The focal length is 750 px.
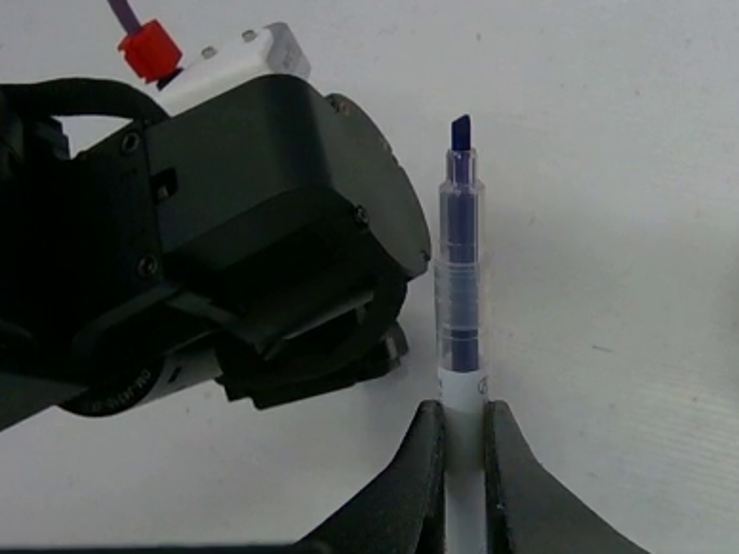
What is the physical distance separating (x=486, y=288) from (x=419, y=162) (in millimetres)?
91

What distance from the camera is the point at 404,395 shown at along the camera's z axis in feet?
1.320

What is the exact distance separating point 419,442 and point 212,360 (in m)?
0.139

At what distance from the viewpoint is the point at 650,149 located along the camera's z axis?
0.391 m

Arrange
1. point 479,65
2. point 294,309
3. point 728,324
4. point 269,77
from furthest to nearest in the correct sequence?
point 479,65, point 728,324, point 294,309, point 269,77

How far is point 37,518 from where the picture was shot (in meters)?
0.473

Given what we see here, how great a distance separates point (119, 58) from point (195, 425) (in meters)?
0.291

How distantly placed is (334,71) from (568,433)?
27.6 cm

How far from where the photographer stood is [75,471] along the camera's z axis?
0.474 metres

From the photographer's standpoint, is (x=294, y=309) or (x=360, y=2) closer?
(x=294, y=309)

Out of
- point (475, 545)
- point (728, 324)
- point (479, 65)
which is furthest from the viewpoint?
point (479, 65)

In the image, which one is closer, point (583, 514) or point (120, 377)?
point (583, 514)

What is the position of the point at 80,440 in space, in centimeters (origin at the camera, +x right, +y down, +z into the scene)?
(-17.4, 10.1, 48.0)

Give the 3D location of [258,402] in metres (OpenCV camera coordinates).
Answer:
(-0.048, 0.055, 0.337)

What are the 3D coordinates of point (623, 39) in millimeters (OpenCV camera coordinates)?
(146, -137, 419)

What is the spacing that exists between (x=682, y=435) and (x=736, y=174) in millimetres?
138

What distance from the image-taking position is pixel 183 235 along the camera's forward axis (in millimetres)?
185

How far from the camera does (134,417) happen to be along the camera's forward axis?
1.540 feet

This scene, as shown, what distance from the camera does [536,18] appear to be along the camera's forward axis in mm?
447

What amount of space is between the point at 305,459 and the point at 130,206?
24.9cm

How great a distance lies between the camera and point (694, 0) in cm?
40.9

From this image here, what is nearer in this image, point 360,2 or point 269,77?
point 269,77

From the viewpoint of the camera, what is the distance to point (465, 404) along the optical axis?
134mm
